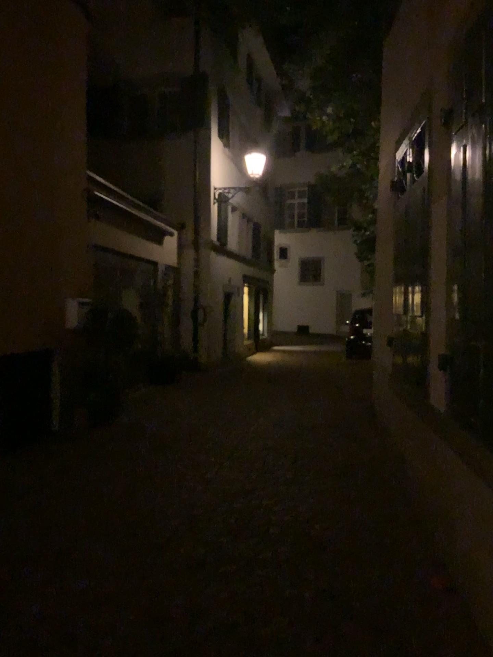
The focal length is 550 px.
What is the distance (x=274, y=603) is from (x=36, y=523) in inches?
71.2

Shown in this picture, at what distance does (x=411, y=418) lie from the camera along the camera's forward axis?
4.43m

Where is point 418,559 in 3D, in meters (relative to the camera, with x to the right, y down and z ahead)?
(1.03, 1.42, 3.29)

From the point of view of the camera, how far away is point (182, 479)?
4.75 meters

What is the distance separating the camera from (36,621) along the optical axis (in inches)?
105

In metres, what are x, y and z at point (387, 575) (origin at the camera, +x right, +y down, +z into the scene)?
(0.80, 1.43, 3.12)

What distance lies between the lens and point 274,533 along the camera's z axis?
12.1 feet

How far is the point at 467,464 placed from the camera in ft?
10.1

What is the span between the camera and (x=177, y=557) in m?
3.35

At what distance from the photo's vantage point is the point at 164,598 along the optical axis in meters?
2.91

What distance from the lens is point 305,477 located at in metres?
4.84

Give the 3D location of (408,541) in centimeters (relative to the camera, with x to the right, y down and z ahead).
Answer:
(104, 141, 353)

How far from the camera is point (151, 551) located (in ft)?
11.2

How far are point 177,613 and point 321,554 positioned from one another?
1.01 metres
